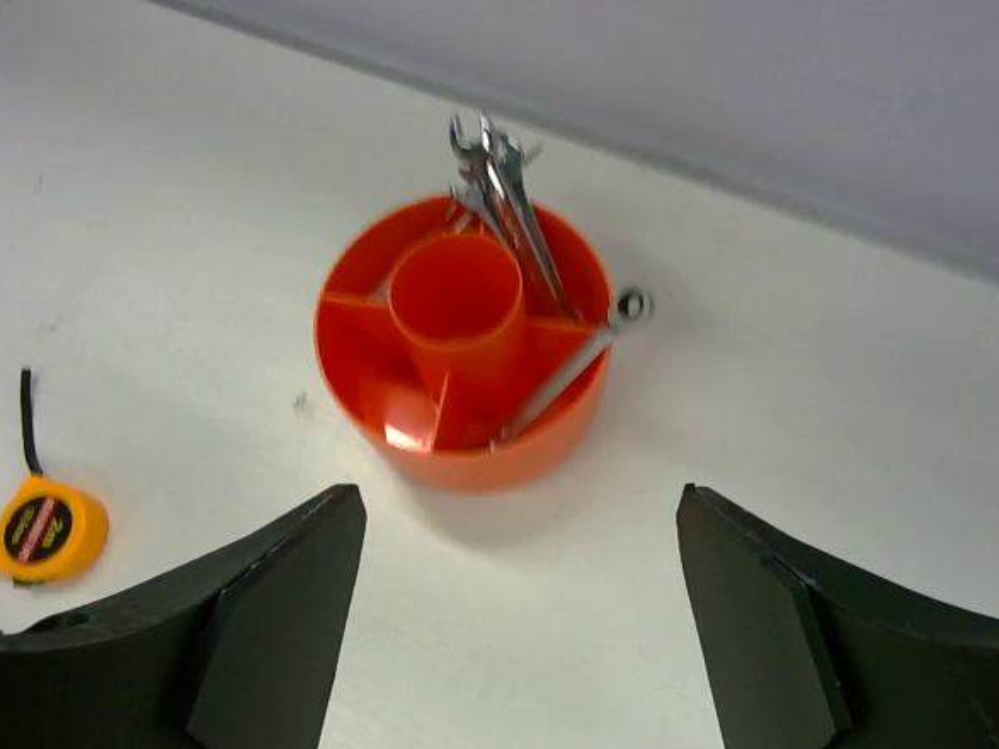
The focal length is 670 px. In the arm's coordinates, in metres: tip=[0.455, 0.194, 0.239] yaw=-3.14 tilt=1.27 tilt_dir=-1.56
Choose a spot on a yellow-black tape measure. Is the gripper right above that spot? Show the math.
Yellow-black tape measure: pixel (43, 528)
Going straight down, the gripper lands at: (540, 616)
Offset right in the picture ≈ -0.283 m
Offset up in the picture ≈ 0.046 m
Picture right, in the arm's axes = (cos(yaw), sin(yaw)) = (cos(-3.14), sin(-3.14)) = (-1.000, -0.002)
Picture up, in the arm's axes = (-sin(yaw), cos(yaw)) = (0.002, -1.000)
Move = offset right × picture right + offset up × picture up = -0.283 × (-1.000, -0.002) + 0.046 × (0.002, -1.000) = (0.283, -0.045) m
Target = tip + move = (0.455, 0.194) + (0.283, -0.045) = (0.738, 0.149) m
Length of the move = √(0.283² + (-0.045)²) = 0.287 m
Lined up (within 0.02 m)? 0.287 ≥ 0.02, so no
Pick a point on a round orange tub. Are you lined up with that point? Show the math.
Round orange tub: pixel (489, 458)
Going straight down, the gripper lands at: (540, 616)
Offset right in the picture ≈ -0.021 m
Offset up in the picture ≈ 0.061 m
Picture right, in the arm's axes = (cos(yaw), sin(yaw)) = (cos(-3.14), sin(-3.14)) = (-1.000, -0.002)
Picture up, in the arm's axes = (-sin(yaw), cos(yaw)) = (0.002, -1.000)
Move = offset right × picture right + offset up × picture up = -0.021 × (-1.000, -0.002) + 0.061 × (0.002, -1.000) = (0.021, -0.061) m
Target = tip + move = (0.455, 0.194) + (0.021, -0.061) = (0.476, 0.133) m
Length of the move = √(0.021² + (-0.061)²) = 0.065 m
Lined up (within 0.02 m)? 0.065 ≥ 0.02, so no
